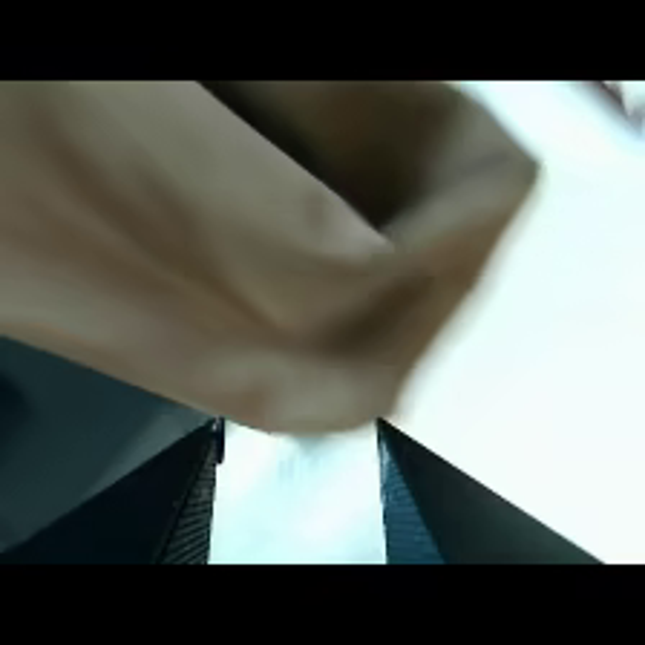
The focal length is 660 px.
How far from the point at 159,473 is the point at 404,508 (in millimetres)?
51

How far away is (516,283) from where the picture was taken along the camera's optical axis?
1.162 ft

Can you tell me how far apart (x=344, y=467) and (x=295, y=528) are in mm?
51

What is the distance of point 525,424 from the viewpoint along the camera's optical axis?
0.376m

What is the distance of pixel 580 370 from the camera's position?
365 mm

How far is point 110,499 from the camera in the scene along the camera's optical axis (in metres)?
0.119

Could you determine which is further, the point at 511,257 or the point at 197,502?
the point at 511,257

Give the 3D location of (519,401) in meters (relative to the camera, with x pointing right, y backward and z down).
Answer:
(0.135, -0.374, 0.025)

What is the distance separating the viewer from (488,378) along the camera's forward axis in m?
0.373

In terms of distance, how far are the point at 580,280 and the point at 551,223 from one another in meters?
0.036

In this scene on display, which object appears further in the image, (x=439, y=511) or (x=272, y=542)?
(x=272, y=542)

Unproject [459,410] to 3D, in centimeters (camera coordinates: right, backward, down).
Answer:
(10.3, -38.0, 3.0)

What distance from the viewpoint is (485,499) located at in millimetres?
120

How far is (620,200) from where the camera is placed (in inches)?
13.29

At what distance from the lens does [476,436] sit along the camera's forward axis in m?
0.383

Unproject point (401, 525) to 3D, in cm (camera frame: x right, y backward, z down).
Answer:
(2.6, -14.0, 3.6)

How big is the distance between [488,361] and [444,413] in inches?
1.51

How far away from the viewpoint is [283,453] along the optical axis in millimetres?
389

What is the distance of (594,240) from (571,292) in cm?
2.9

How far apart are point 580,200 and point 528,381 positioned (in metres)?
0.100
